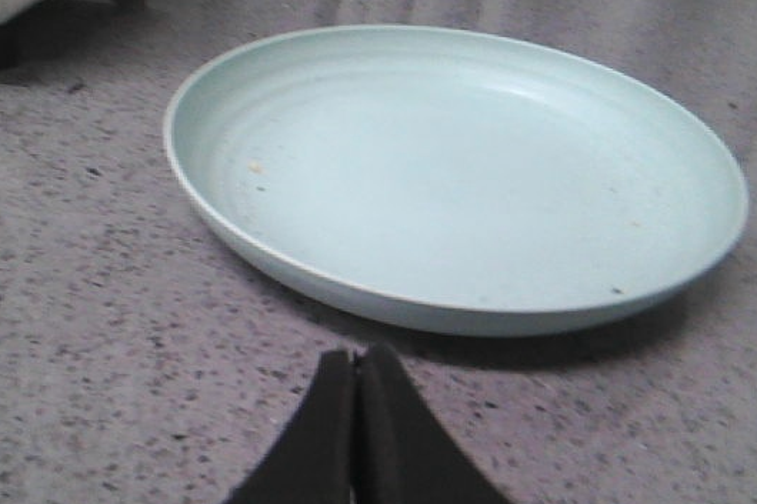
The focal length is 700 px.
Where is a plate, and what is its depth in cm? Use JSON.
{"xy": [426, 179], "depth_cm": 26.9}
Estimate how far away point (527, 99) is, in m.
0.322
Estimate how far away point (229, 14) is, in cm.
41.5
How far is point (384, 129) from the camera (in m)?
0.297
